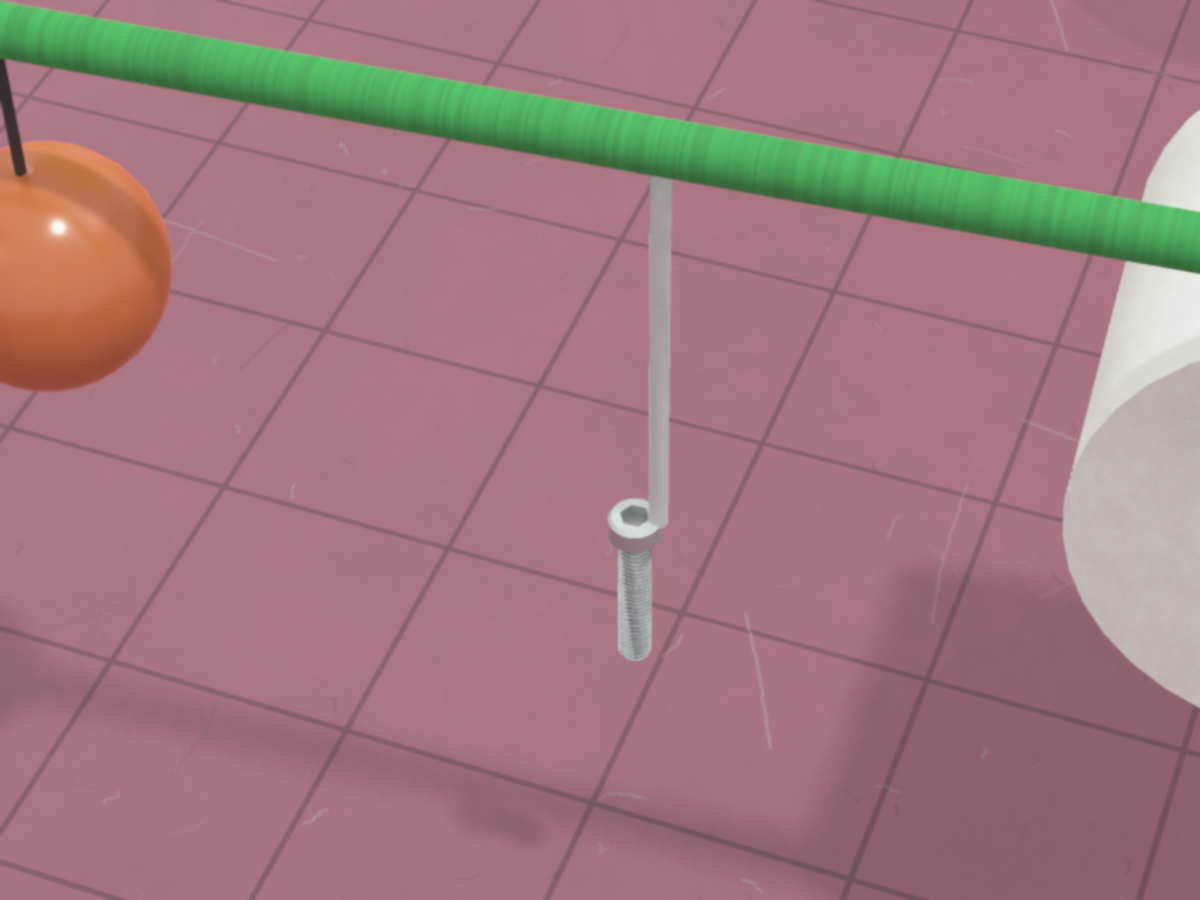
For this image, determine the depth of the ball at (76,268). In m, please.
=> 0.472 metres, roughly.
Need to know the nearer one: the spot at pixel (34,395) or the bolt at (634,574).
=> The bolt at (634,574) sits closer.
Which one's nearer, the spot at pixel (148,32) or the spot at pixel (1062,777)?
=> I'd say the spot at pixel (148,32).
